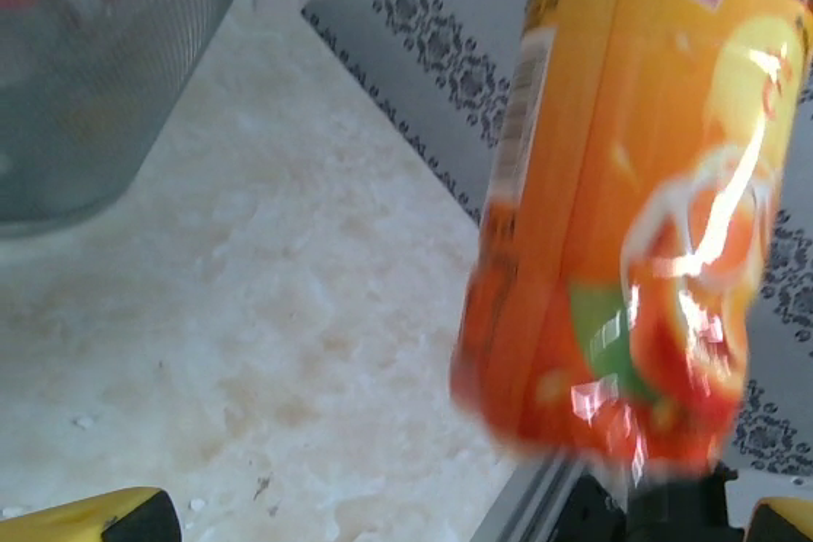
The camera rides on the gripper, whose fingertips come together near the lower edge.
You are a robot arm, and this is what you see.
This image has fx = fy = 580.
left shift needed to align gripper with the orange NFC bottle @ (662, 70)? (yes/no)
no
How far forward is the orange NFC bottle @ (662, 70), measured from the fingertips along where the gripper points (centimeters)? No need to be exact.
around 4 cm
